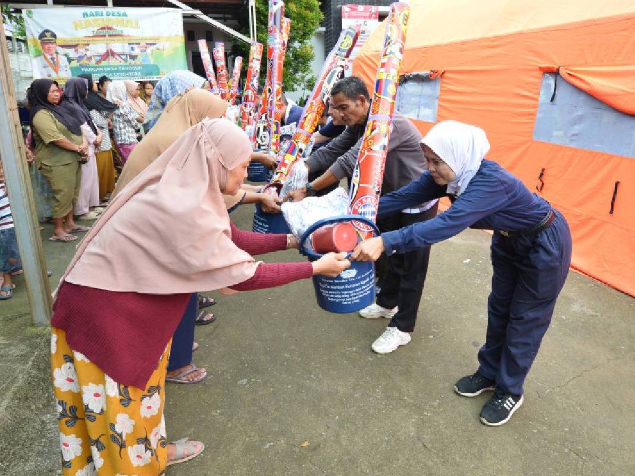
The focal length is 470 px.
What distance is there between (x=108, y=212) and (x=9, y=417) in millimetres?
1402

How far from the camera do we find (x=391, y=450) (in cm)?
227

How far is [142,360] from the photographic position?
1638 millimetres

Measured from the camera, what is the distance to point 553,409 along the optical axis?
2.60 meters

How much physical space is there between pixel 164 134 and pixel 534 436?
7.93 ft

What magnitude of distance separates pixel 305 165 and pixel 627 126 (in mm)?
2826

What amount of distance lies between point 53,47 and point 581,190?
10.4 m

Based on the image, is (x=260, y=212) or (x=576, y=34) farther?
(x=576, y=34)

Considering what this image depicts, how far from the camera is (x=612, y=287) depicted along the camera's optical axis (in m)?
4.22

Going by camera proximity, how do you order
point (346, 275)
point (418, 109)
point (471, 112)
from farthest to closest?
point (418, 109)
point (471, 112)
point (346, 275)

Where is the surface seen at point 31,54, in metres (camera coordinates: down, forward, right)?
(-3.94, 9.80, -6.13)

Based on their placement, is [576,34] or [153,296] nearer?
[153,296]

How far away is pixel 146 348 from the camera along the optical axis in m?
1.64

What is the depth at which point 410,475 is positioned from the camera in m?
2.12

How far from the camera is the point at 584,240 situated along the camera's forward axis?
4.60m

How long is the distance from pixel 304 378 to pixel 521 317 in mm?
1272

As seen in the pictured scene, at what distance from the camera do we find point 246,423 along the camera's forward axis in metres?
2.42

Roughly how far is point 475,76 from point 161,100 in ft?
13.7

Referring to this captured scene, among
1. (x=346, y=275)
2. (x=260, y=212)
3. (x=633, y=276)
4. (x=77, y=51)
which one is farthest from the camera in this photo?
(x=77, y=51)

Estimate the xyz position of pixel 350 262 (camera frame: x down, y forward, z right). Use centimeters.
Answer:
(11, 212, 15)

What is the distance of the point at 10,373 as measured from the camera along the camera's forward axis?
2572mm

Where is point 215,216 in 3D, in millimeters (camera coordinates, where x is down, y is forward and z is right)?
(-74, 1586, -352)

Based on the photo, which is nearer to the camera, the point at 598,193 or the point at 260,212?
the point at 260,212
